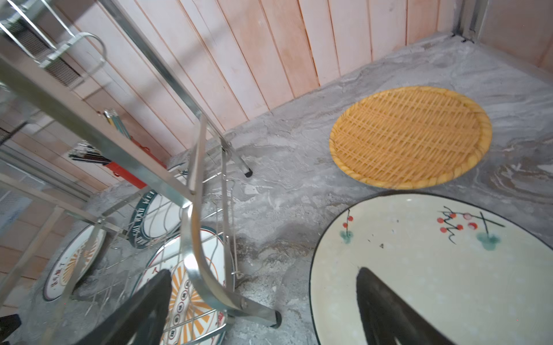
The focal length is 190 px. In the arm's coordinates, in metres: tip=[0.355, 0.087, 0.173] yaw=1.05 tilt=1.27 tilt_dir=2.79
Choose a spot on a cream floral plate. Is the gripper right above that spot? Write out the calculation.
Cream floral plate: pixel (459, 261)
Where the gripper would land: (329, 321)
Error right in the image ≈ 0.125 m
Error up in the image ≈ 0.034 m
Image right, in the arm's axes = (cos(yaw), sin(yaw)) = (cos(1.05), sin(1.05)) = (0.498, 0.867)
Image up, in the arm's axes = (-sin(yaw), cos(yaw)) = (-0.867, 0.498)
Move = error right × image right + error up × image up = 0.125 × (0.498, 0.867) + 0.034 × (-0.867, 0.498) = (0.033, 0.125) m
Goal = tip + move = (0.355, 0.087) + (0.033, 0.125) = (0.388, 0.212) m
Distance to move = √(0.033² + 0.125²) = 0.129 m
Lined up (within 0.02 m)? 0.129 ≥ 0.02, so no
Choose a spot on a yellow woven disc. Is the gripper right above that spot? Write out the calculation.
Yellow woven disc: pixel (412, 137)
Where the gripper would land: (329, 321)
Error right in the image ≈ 0.157 m
Error up in the image ≈ 0.184 m
Image right, in the arm's axes = (cos(yaw), sin(yaw)) = (cos(1.05), sin(1.05)) = (0.498, 0.867)
Image up, in the arm's axes = (-sin(yaw), cos(yaw)) = (-0.867, 0.498)
Move = error right × image right + error up × image up = 0.157 × (0.498, 0.867) + 0.184 × (-0.867, 0.498) = (-0.081, 0.228) m
Goal = tip + move = (0.355, 0.087) + (-0.081, 0.228) = (0.274, 0.315) m
Distance to move = √((-0.081)² + 0.228²) = 0.242 m
Lined up (within 0.02 m)? 0.242 ≥ 0.02, so no
